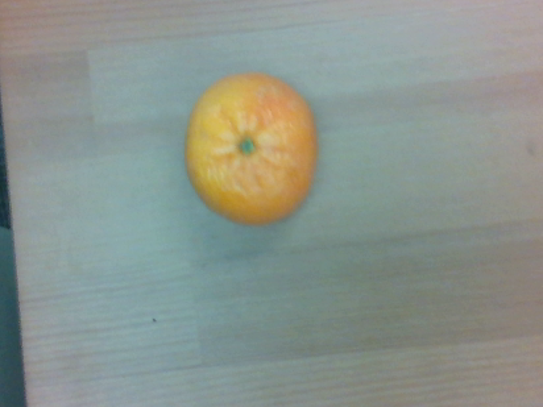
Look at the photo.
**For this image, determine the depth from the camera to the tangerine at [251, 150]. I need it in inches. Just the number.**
10.7

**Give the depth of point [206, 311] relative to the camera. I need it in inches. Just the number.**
12.2

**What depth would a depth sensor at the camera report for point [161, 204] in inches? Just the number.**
12.3

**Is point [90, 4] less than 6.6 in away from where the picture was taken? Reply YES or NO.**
NO

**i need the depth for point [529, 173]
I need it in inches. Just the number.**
12.4

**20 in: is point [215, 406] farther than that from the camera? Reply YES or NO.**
NO

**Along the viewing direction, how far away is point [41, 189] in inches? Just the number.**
12.3

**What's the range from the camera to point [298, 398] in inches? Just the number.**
12.1

